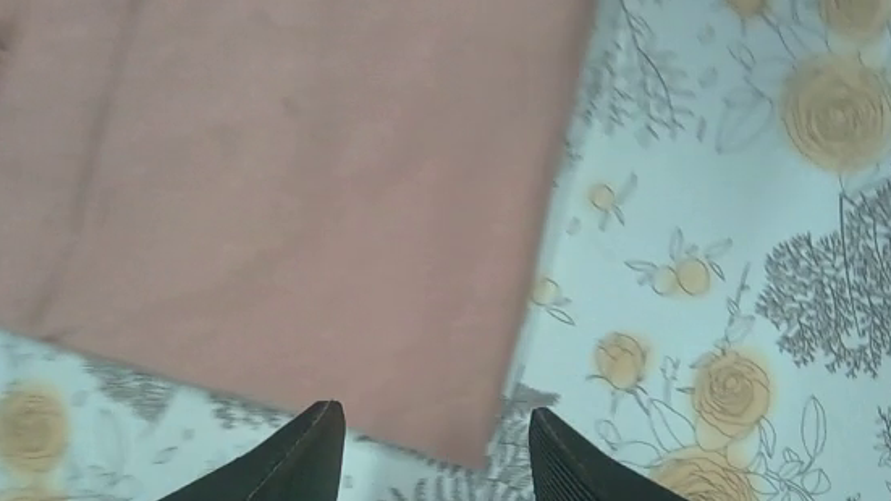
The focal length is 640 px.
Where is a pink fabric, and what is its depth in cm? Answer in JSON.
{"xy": [267, 165], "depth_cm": 22.7}
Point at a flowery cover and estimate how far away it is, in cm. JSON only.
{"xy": [746, 324], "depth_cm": 21.9}
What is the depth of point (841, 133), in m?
0.220
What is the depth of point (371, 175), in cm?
22.6
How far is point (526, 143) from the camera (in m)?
0.224
